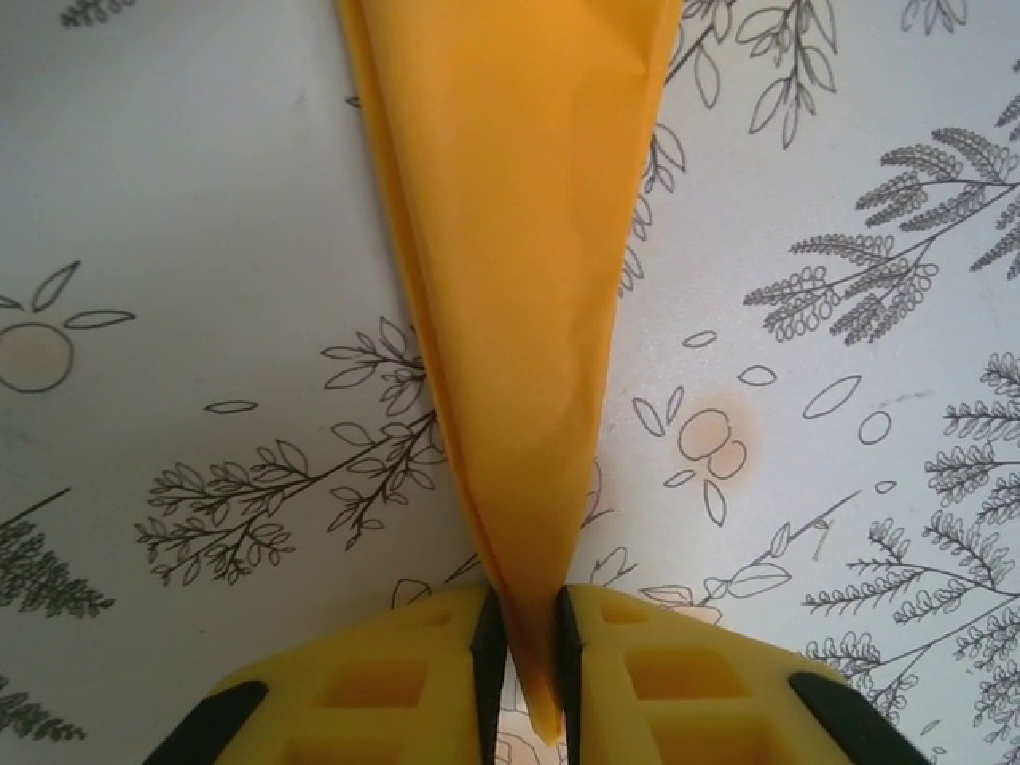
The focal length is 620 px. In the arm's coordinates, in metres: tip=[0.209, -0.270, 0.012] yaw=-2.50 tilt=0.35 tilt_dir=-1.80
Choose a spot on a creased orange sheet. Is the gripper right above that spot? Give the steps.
Creased orange sheet: pixel (512, 107)
Spot straight below the gripper: (527, 610)
Gap right in the image ≈ -0.002 m
Gap up in the image ≈ 0.070 m
Image right, in the arm's axes = (cos(yaw), sin(yaw)) = (cos(-2.50), sin(-2.50)) = (-0.801, -0.598)
Image up, in the arm's axes = (-sin(yaw), cos(yaw)) = (0.598, -0.801)
Move = gap right × image right + gap up × image up = -0.002 × (-0.801, -0.598) + 0.070 × (0.598, -0.801) = (0.043, -0.055) m
Goal = tip + move = (0.209, -0.270) + (0.043, -0.055) = (0.252, -0.325) m
Distance to move = √(0.043² + (-0.055)²) = 0.070 m
Lined up (within 0.02 m)? 0.070 ≥ 0.02, so no
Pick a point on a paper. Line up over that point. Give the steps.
Paper: pixel (185, 152)
Spot straight below the gripper: (527, 610)
Gap right in the image ≈ -0.039 m
Gap up in the image ≈ 0.065 m
Image right, in the arm's axes = (cos(yaw), sin(yaw)) = (cos(-2.50), sin(-2.50)) = (-0.801, -0.598)
Image up, in the arm's axes = (-sin(yaw), cos(yaw)) = (0.598, -0.801)
Move = gap right × image right + gap up × image up = -0.039 × (-0.801, -0.598) + 0.065 × (0.598, -0.801) = (0.070, -0.029) m
Goal = tip + move = (0.209, -0.270) + (0.070, -0.029) = (0.279, -0.299) m
Distance to move = √(0.070² + (-0.029)²) = 0.076 m
Already lined up (within 0.02 m)? 0.076 ≥ 0.02, so no
